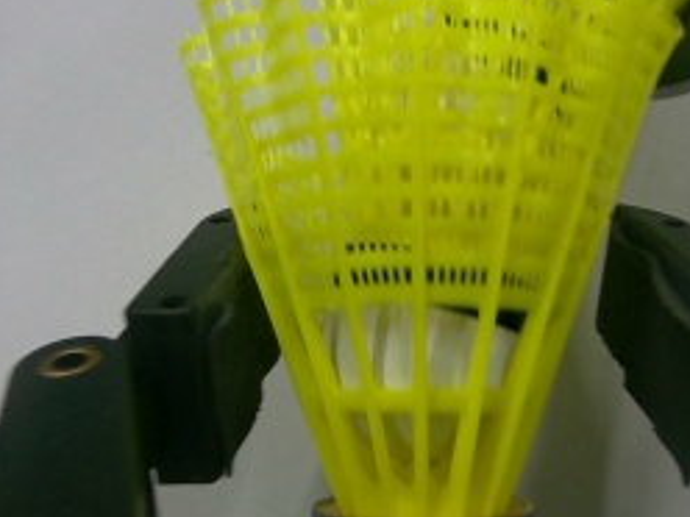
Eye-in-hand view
Operator: Need depth of the surface at (310, 376) from the camera.
(A) 3.1 cm (B) 2.0 cm (C) 7.1 cm (D) 4.7 cm
Robot: C
Operator: Would the plastic skirt near (424, 190) be farther from the viewpoint than the surface at (301, 440)?
(A) Yes (B) No
Robot: B
Operator: Need depth of the surface at (427, 257) from the camera.
(A) 3.1 cm (B) 6.6 cm (C) 1.5 cm
Robot: B
Operator: Quick one: depth of the surface at (176, 62)?
(A) 19.1 cm (B) 9.5 cm
Robot: A
Operator: please estimate depth for the surface at (532, 448)
(A) 2.9 cm (B) 11.0 cm (C) 5.7 cm
Robot: B
Operator: how far apart the plastic skirt near (424, 190) and the surface at (301, 440)
(A) 29.4 cm (B) 59.0 cm (C) 7.3 cm (D) 14.6 cm
Robot: C
Operator: How much distance separates the camera from the surface at (187, 265)?
(A) 8.5 cm (B) 4.1 cm (C) 2.0 cm (D) 1.0 cm
Robot: A
